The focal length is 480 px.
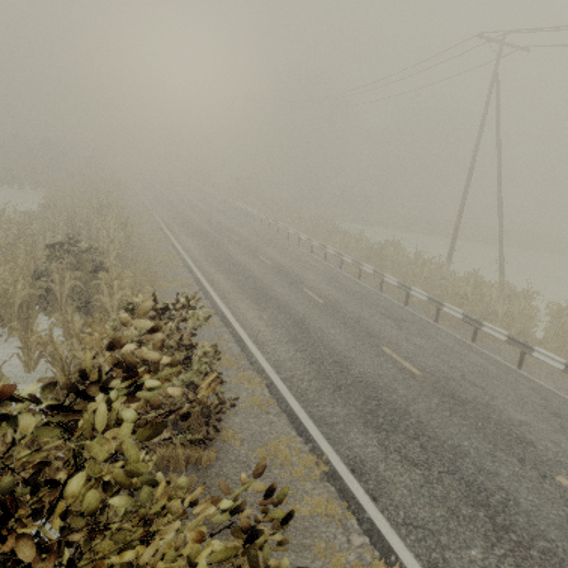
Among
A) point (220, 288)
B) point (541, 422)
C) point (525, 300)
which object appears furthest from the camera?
point (525, 300)

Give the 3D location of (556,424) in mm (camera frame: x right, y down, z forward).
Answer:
(5908, 3033, 9979)

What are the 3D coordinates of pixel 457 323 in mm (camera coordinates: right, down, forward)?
(6547, 1486, 17708)

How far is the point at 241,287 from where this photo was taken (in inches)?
701

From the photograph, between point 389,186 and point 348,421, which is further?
point 389,186

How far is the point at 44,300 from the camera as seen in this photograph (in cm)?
1376

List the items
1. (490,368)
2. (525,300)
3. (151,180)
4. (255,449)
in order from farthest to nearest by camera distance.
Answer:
(151,180) > (525,300) > (490,368) > (255,449)

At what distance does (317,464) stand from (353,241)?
61.8 ft

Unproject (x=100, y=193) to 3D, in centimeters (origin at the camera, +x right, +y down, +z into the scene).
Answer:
(-1057, -521, 2890)

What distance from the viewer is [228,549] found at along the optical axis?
252 cm

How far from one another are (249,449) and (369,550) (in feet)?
8.85

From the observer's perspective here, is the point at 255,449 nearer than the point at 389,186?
Yes

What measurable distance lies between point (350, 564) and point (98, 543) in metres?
4.10

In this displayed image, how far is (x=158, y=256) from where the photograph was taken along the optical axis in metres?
21.9

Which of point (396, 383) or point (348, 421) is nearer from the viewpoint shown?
point (348, 421)

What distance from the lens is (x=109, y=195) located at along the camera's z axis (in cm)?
2859

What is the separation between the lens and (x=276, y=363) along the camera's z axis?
37.8 ft

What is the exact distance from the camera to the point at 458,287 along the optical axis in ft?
58.8

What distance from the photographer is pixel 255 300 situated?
16.3 m

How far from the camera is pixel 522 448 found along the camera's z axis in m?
8.76
